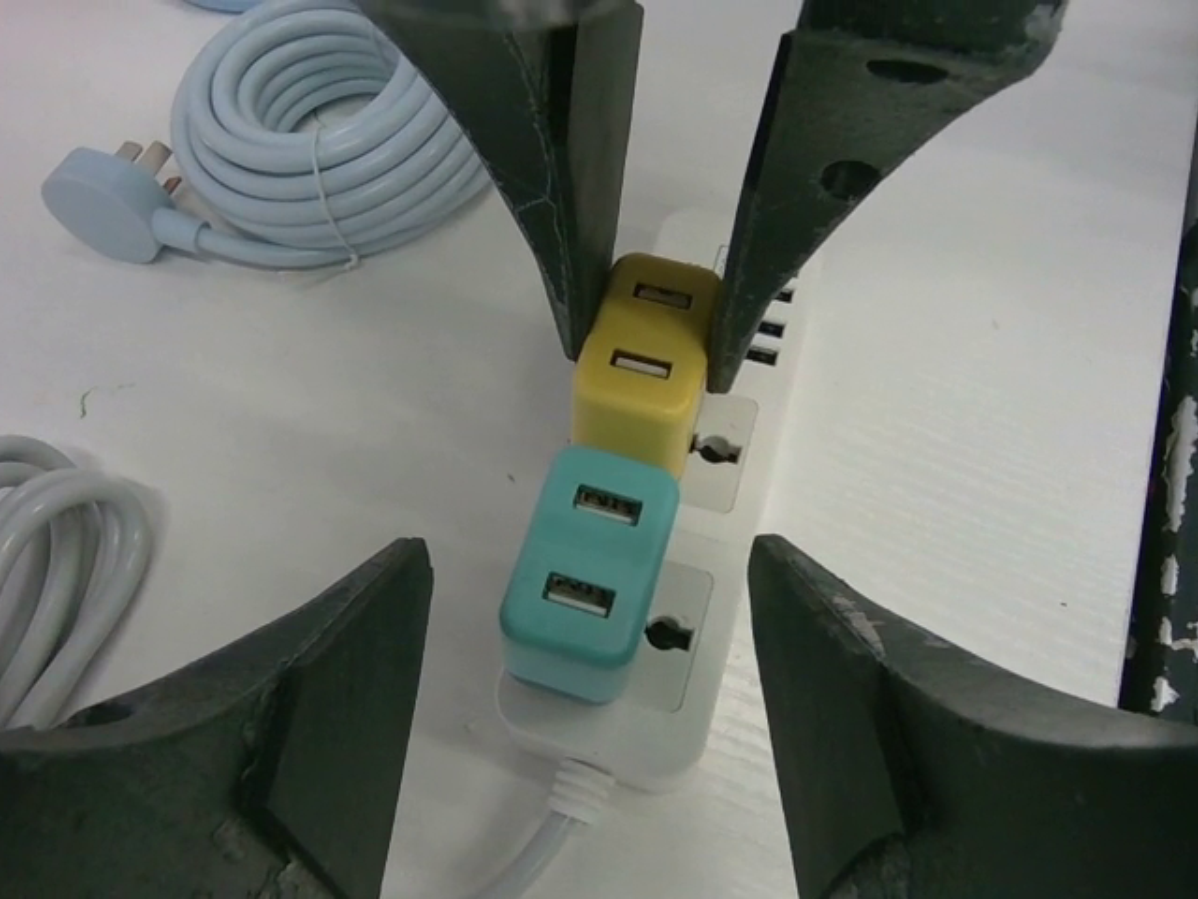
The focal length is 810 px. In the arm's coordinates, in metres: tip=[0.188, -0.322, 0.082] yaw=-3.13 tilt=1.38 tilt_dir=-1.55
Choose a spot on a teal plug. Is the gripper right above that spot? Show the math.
Teal plug: at (579, 598)
Where the gripper would land: (590, 553)
Offset right in the picture ≈ -0.001 m
Offset up in the picture ≈ -0.009 m
Picture right, in the arm's axes = (cos(yaw), sin(yaw)) = (cos(-3.13), sin(-3.13)) = (-1.000, -0.012)
Picture up, in the arm's axes = (-sin(yaw), cos(yaw)) = (0.012, -1.000)
Move = offset right * picture right + offset up * picture up = -0.001 * (-1.000, -0.012) + (-0.009) * (0.012, -1.000) = (0.001, 0.009) m
New position = tip + move = (0.188, -0.322) + (0.001, 0.009) = (0.189, -0.313) m
Length of the move = sqrt(0.001^2 + 0.009^2) = 0.009 m
Lined up (within 0.02 m)? 0.009 < 0.02, so yes
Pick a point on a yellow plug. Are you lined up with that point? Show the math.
Yellow plug: at (644, 360)
Where the gripper would land: (590, 553)
Offset right in the picture ≈ 0.011 m
Offset up in the picture ≈ 0.041 m
Picture right, in the arm's axes = (cos(yaw), sin(yaw)) = (cos(-3.13), sin(-3.13)) = (-1.000, -0.012)
Picture up, in the arm's axes = (-sin(yaw), cos(yaw)) = (0.012, -1.000)
Move = offset right * picture right + offset up * picture up = 0.011 * (-1.000, -0.012) + 0.041 * (0.012, -1.000) = (-0.011, -0.041) m
New position = tip + move = (0.188, -0.322) + (-0.011, -0.041) = (0.177, -0.363) m
Length of the move = sqrt((-0.011)^2 + (-0.041)^2) = 0.042 m
Lined up (within 0.02 m)? 0.042 >= 0.02, so no
